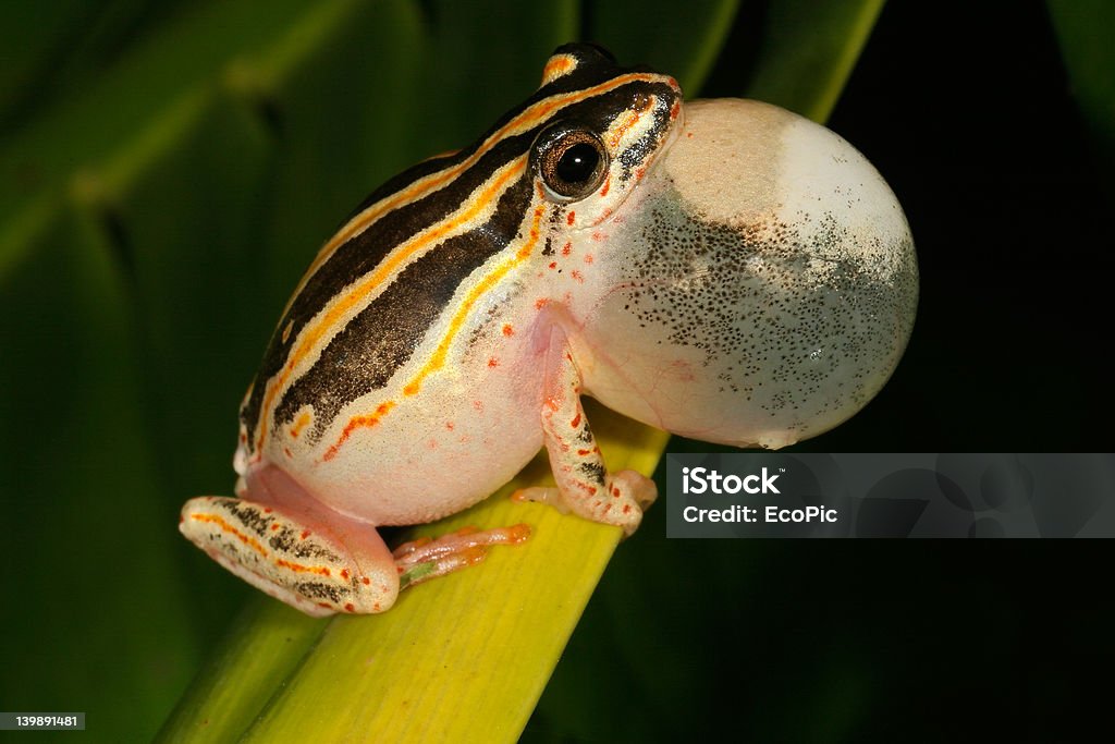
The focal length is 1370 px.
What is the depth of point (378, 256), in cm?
7.1
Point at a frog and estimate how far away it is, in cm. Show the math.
Position in the image: (553, 322)
Edges: (180, 523), (871, 167)
Size in pixels = sqrt((871 - 180)^2 + (523 - 167)^2) = 777 px
Real size ≈ 4.0 cm
Distance from the camera = focal length * real size / size in pixels = 1370 * 4.0 / 777 = 7.1 cm
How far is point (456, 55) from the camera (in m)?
0.09
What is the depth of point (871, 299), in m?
0.07
